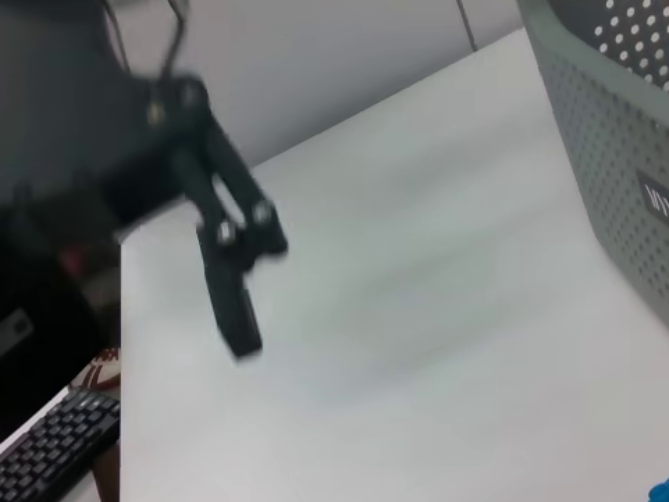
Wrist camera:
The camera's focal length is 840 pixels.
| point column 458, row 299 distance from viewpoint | 49.8 cm |
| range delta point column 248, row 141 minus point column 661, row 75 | 32.2 cm |
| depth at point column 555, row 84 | 40.2 cm |
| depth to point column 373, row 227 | 60.1 cm |
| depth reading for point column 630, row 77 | 30.7 cm |
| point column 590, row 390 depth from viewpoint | 40.3 cm |
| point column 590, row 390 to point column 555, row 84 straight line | 14.6 cm |
